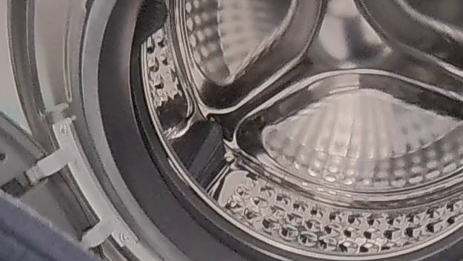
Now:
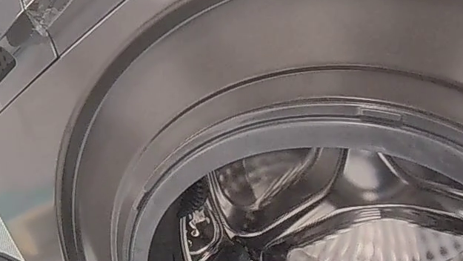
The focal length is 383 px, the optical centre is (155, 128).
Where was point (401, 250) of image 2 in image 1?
[379, 130]
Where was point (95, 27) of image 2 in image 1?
out of view
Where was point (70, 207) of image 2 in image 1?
[23, 34]
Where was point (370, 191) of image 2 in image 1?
[348, 61]
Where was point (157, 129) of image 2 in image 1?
out of view
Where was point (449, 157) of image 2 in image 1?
out of view
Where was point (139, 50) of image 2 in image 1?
out of view
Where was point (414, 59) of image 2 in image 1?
out of view
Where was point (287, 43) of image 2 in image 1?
out of view
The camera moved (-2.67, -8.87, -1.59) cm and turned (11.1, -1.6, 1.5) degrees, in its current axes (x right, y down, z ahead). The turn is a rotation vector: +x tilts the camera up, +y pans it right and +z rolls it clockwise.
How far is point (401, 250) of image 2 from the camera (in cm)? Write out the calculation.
In image 1: (379, 130)
Lens distortion: too large to triangulate
Estimated depth ≈ 46.7 cm
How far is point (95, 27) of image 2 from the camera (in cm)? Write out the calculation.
In image 1: out of view, so can't triangulate
Estimated depth ≈ 24.1 cm
